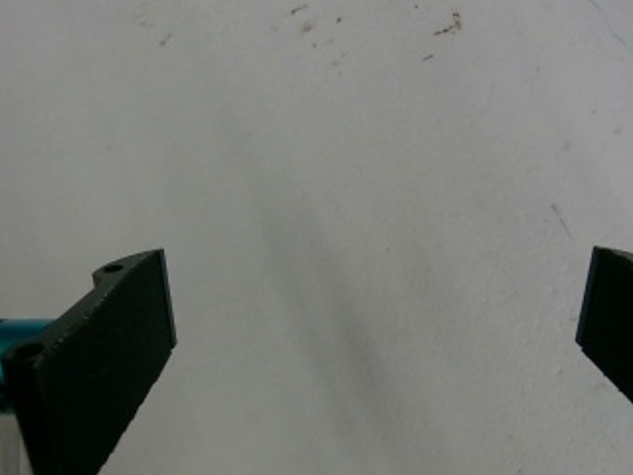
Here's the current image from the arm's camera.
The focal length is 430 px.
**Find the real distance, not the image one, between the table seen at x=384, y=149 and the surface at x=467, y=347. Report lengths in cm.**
I'd say 8.9 cm.

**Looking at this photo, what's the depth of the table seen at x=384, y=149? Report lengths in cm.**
Its depth is about 18.6 cm.

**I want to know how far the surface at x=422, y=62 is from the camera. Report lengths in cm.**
Approximately 19.0 cm.

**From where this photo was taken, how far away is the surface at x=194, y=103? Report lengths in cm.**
19.9 cm.

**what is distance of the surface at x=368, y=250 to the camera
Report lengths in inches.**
The depth is 7.1 in.

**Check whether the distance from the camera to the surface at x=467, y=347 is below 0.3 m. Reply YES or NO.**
YES.

